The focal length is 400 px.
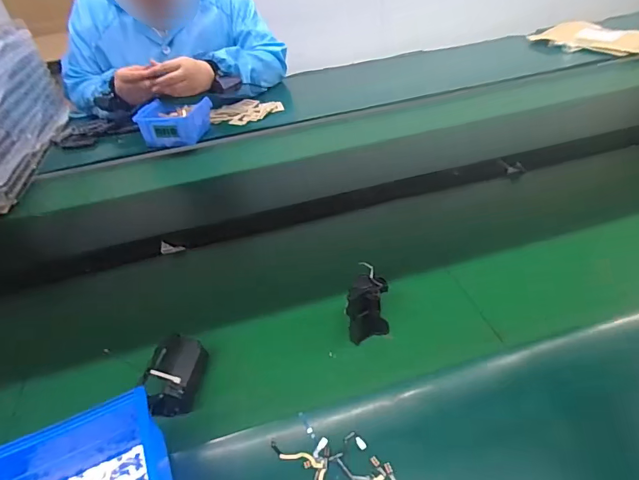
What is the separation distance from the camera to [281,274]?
21.03 inches

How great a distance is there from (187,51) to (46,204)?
54.0 cm

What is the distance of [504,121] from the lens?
1161 mm

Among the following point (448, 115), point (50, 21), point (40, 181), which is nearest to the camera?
point (40, 181)

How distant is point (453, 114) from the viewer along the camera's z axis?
3.916 feet

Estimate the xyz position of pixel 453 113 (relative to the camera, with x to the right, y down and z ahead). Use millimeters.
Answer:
(397, -374, 1193)

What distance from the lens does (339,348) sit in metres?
0.443

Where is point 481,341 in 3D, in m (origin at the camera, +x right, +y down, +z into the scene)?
(0.174, 0.109, 0.436)

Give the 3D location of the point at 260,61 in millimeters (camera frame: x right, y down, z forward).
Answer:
(-152, -458, 1033)

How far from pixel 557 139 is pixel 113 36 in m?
1.216

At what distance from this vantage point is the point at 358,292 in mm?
404

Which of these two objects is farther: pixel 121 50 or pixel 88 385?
pixel 121 50

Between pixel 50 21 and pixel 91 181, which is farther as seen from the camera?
pixel 50 21

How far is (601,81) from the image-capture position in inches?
40.57

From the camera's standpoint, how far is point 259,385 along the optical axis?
423mm

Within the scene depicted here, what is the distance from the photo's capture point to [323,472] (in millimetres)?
335

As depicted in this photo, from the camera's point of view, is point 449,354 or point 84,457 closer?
point 84,457

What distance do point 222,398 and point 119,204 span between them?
0.680m

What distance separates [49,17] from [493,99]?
64.80 inches

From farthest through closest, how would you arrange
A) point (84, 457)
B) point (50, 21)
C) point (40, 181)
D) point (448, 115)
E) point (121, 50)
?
point (50, 21) → point (448, 115) → point (121, 50) → point (40, 181) → point (84, 457)

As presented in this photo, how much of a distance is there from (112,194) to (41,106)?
0.283m

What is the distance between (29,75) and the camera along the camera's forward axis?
934 millimetres

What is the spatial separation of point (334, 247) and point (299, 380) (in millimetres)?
192
